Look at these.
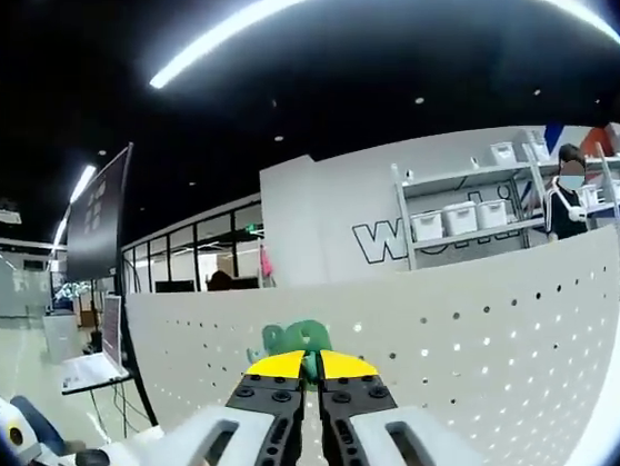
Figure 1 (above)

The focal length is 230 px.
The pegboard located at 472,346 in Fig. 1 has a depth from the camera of 0.13 meters.
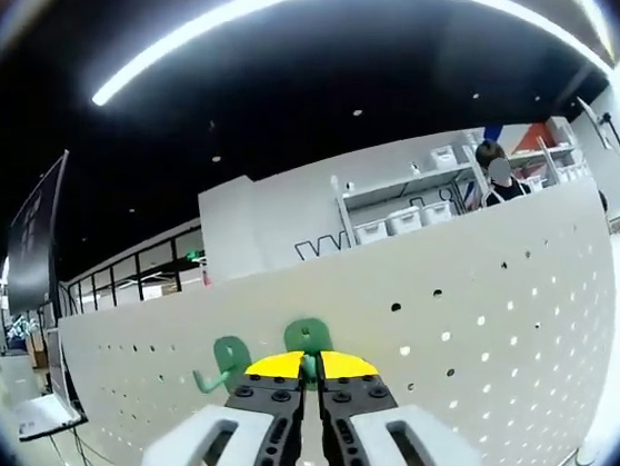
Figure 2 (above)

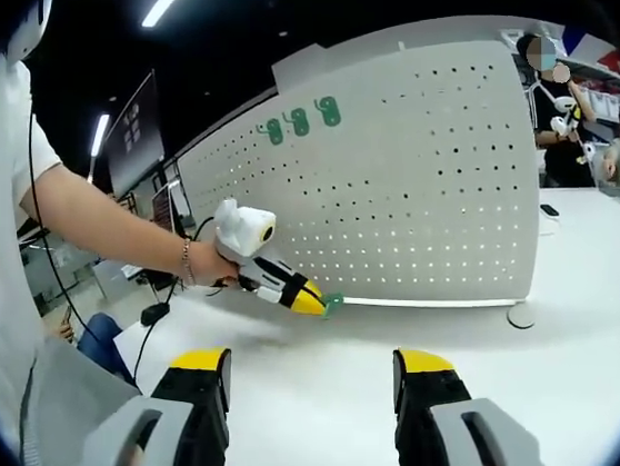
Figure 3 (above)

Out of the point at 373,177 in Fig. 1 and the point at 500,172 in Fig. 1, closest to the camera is the point at 500,172 in Fig. 1.
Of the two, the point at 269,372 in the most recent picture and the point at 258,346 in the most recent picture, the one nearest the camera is the point at 269,372 in the most recent picture.
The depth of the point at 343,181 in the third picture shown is 0.33 meters.
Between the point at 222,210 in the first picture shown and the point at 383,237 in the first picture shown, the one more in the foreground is the point at 383,237 in the first picture shown.
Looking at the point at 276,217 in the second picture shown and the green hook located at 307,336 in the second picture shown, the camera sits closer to the green hook located at 307,336 in the second picture shown.
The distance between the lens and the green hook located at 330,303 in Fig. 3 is 0.31 meters.
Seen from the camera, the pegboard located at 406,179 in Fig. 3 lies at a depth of 0.29 meters.
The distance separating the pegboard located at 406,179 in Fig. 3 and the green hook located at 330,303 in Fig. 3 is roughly 0.20 meters.
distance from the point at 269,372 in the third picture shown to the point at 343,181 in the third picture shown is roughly 0.29 meters
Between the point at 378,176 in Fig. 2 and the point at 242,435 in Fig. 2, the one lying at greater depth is the point at 378,176 in Fig. 2.
